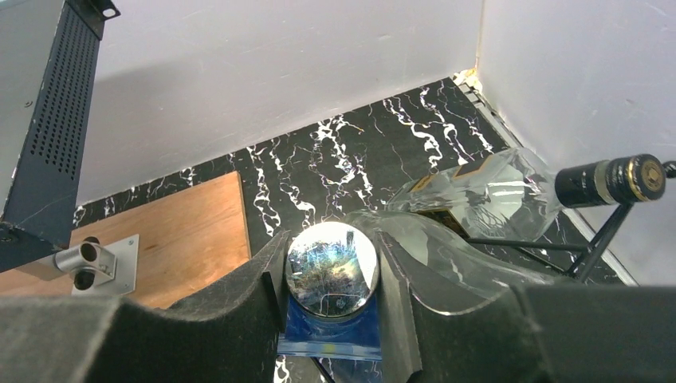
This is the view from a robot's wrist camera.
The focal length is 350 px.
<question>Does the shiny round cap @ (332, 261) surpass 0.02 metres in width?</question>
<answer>Yes.</answer>
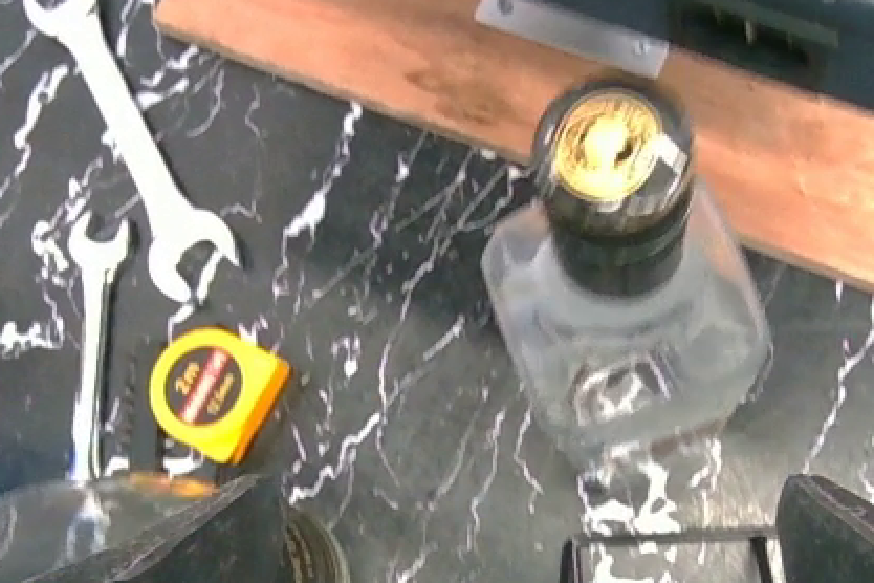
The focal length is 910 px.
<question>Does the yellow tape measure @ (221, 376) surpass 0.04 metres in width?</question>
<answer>Yes.</answer>
